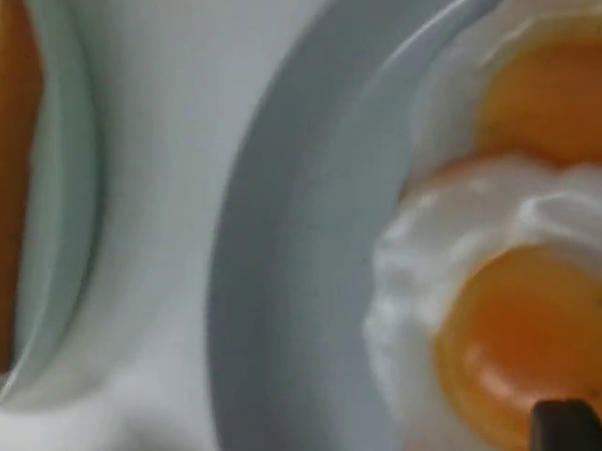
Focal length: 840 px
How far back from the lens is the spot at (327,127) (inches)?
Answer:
It's roughly 7.5 inches from the lens.
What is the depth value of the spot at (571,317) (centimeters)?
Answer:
Estimated at 14.5 centimeters.
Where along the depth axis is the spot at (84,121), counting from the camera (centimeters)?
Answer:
The camera is 23.6 centimeters from the spot at (84,121).
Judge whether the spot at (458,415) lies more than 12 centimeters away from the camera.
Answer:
yes
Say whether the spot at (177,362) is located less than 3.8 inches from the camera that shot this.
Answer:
no
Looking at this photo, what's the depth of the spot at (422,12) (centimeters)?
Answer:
17.4 centimeters or so.
